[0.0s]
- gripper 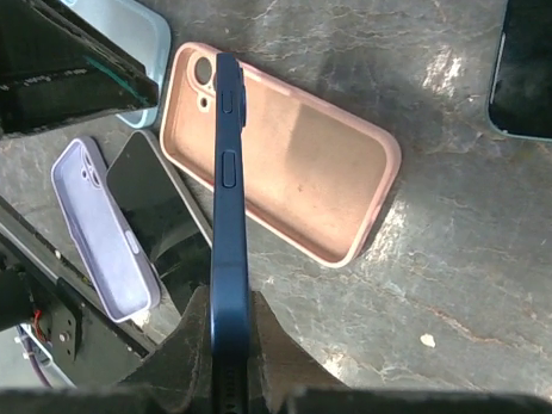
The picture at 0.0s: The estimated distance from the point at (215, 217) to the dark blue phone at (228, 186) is 0.014 m.
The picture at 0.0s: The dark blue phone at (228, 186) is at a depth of 0.119 m.
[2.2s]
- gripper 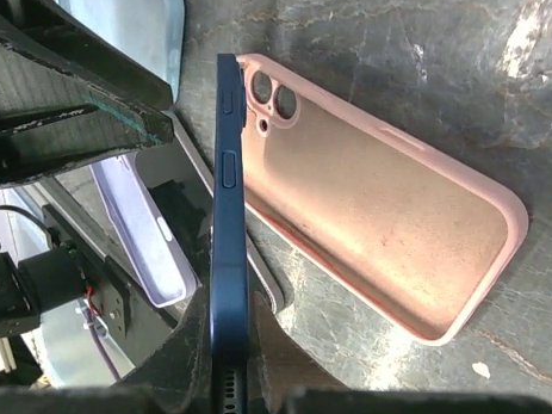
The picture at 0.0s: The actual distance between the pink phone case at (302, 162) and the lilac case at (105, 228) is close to 0.203 m.
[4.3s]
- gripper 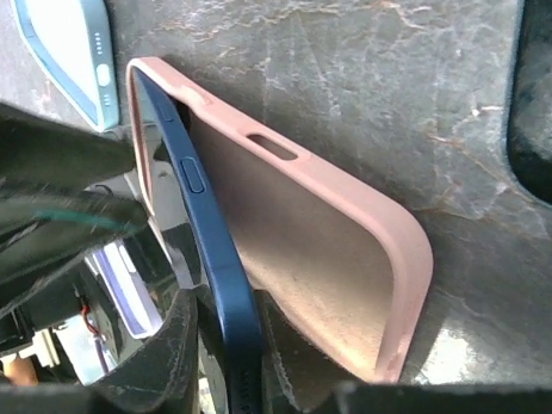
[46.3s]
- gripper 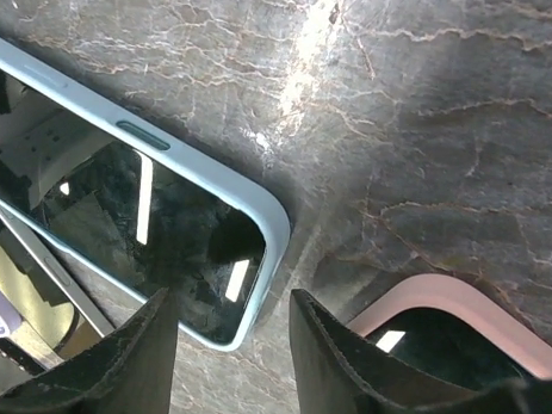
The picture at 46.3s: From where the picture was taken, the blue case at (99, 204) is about 0.164 m away.
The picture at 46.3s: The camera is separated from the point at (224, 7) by 0.119 m.
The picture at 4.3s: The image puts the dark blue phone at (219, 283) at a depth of 0.104 m.
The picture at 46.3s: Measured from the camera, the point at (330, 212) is 0.134 m away.
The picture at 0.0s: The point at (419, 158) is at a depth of 0.219 m.
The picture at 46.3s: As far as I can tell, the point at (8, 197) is 0.192 m from the camera.
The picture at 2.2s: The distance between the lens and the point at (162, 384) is 0.074 m.
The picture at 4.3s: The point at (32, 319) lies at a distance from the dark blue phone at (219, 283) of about 0.425 m.
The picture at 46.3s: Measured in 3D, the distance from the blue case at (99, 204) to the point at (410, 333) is 0.112 m.
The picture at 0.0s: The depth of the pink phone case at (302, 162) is 0.253 m.
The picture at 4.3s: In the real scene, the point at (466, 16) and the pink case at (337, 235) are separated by 0.060 m, point to point.
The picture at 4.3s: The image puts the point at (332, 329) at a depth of 0.150 m.
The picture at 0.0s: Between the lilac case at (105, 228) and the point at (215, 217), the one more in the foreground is the point at (215, 217).
